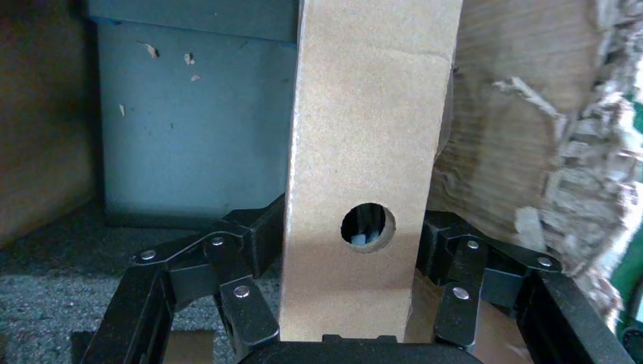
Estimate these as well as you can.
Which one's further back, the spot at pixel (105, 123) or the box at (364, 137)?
The spot at pixel (105, 123)

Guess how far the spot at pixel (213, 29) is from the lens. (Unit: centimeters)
27.3 centimeters

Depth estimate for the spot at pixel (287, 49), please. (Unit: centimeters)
29.3 centimeters

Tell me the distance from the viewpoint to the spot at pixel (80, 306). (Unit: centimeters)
21.9 centimeters

